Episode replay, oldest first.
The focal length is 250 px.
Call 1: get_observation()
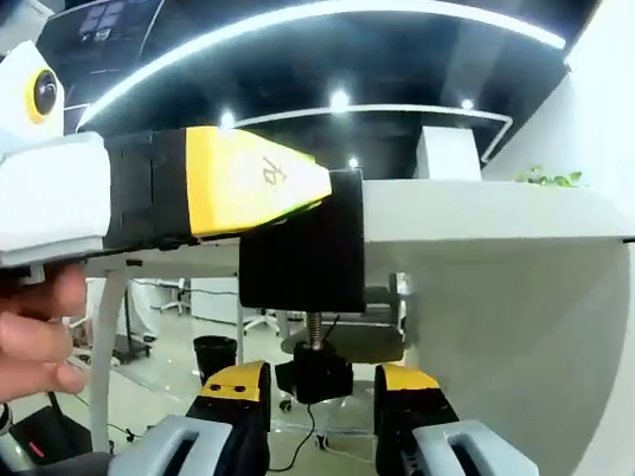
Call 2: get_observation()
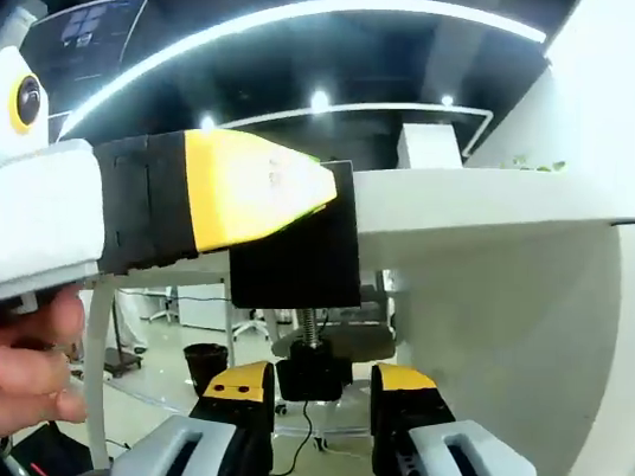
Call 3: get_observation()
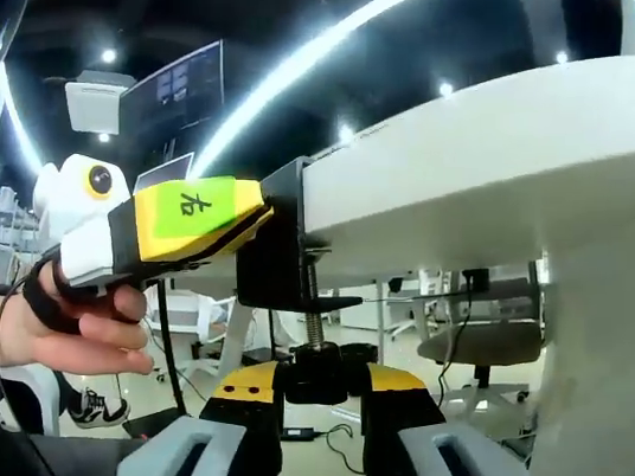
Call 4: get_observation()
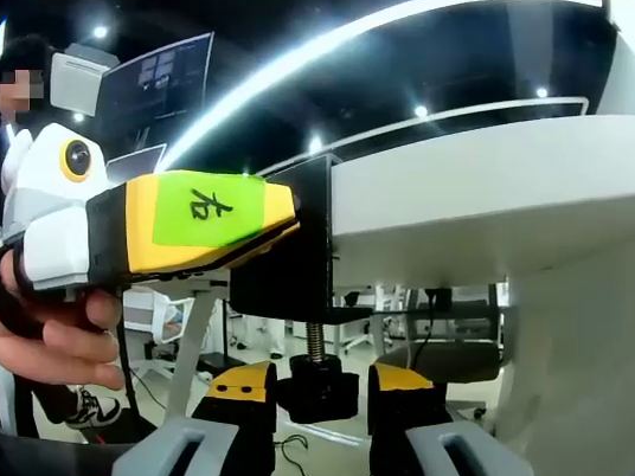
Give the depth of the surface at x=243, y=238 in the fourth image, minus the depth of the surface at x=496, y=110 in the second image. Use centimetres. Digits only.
-247.5

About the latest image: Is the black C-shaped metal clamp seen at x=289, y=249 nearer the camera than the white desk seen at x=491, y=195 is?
No

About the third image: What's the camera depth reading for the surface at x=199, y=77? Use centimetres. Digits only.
72.8

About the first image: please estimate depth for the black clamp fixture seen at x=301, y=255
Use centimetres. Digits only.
9.2

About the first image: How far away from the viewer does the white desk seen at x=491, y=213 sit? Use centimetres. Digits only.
8.2

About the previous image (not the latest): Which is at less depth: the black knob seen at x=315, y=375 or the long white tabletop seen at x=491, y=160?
long white tabletop

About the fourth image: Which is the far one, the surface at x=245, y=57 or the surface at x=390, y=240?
surface at x=245, y=57

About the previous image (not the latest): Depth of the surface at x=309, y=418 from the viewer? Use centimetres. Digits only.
100.5

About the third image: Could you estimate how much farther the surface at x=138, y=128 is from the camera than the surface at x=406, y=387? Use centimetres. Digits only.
74.1

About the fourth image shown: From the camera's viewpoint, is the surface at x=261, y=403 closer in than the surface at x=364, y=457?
Yes

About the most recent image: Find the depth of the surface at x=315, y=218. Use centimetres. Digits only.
7.9

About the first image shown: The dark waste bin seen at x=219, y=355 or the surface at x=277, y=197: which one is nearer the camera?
surface at x=277, y=197

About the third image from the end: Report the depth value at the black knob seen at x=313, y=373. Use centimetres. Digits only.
9.6

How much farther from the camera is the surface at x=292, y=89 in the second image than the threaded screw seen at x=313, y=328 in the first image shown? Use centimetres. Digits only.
265.4

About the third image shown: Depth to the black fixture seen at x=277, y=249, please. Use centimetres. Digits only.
9.2

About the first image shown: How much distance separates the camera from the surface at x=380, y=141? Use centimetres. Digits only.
366.8

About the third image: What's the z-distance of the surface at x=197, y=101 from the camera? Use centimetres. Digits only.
75.6

